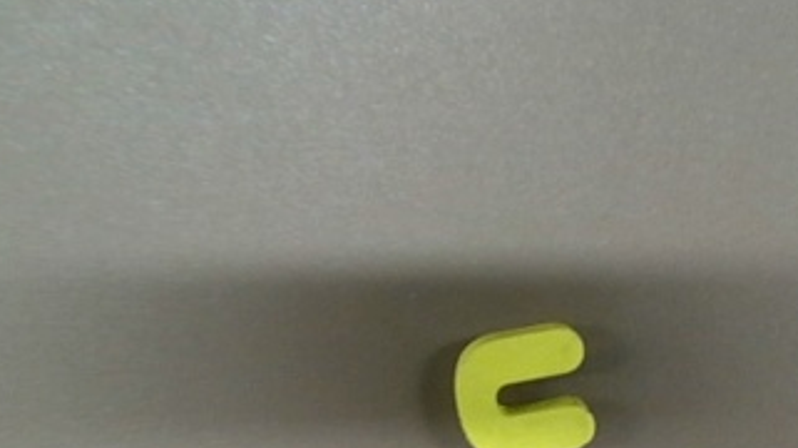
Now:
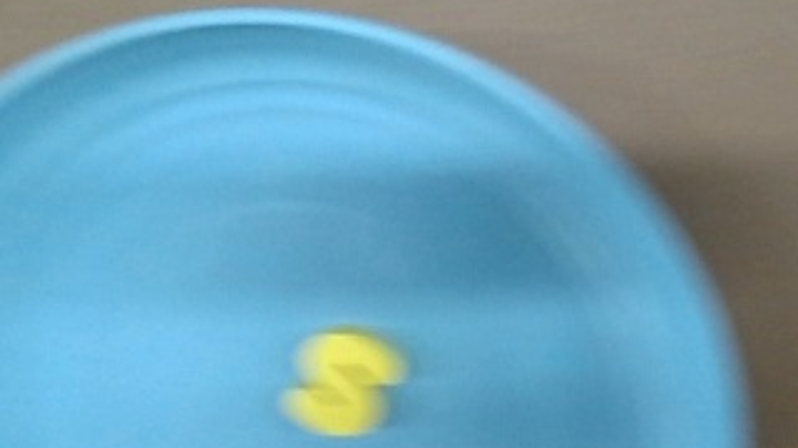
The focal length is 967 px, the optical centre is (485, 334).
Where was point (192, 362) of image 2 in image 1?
out of view
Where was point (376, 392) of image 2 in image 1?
out of view
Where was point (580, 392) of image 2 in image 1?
out of view
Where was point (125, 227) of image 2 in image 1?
out of view
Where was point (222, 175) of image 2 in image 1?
out of view
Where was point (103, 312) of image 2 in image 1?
out of view
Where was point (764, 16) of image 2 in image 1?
out of view
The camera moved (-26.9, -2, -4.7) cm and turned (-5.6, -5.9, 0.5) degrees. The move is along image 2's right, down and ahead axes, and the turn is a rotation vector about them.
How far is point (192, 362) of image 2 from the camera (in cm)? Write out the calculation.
Match in image 1: out of view, so can't triangulate
Depth by eye: about 21.9 cm
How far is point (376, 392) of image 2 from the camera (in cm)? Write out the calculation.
Match in image 1: out of view, so can't triangulate
Depth by eye: about 21.9 cm
